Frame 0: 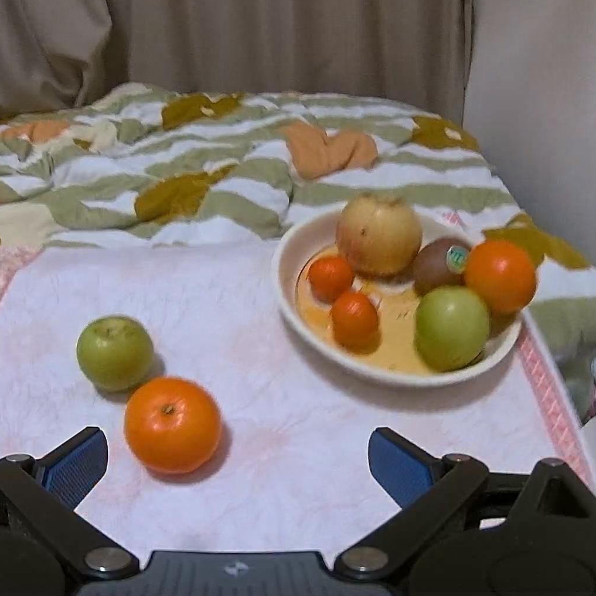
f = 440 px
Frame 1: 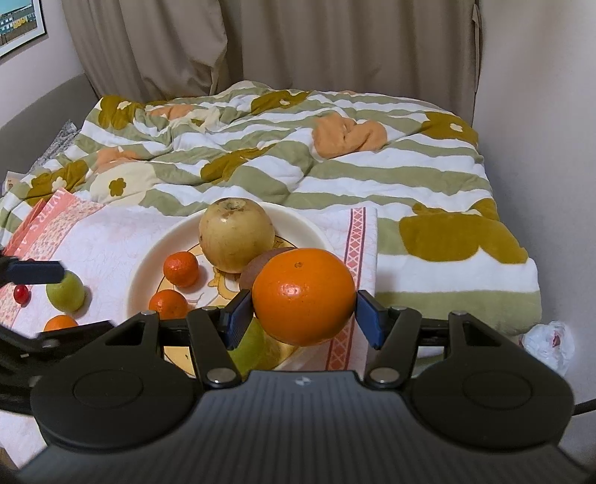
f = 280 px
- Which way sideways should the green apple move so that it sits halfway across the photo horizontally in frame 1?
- Right
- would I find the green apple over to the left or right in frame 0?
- Left
